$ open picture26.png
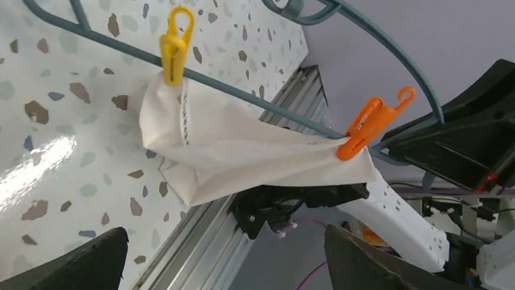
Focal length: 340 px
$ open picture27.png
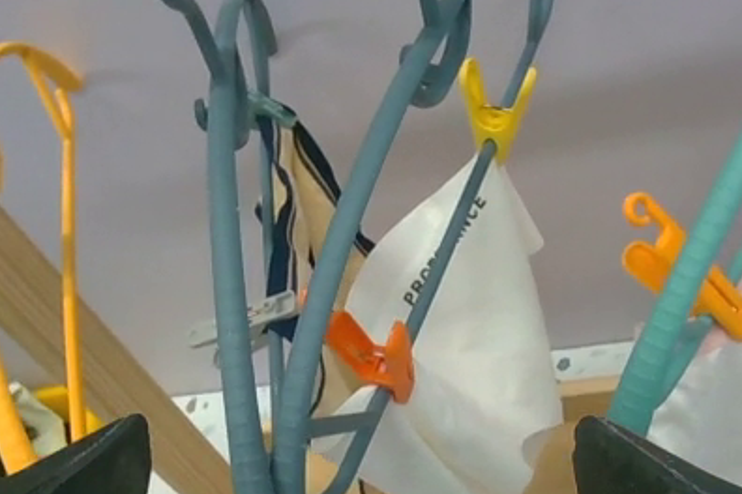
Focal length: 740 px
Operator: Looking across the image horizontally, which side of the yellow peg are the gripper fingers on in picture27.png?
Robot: left
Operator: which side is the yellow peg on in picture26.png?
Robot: left
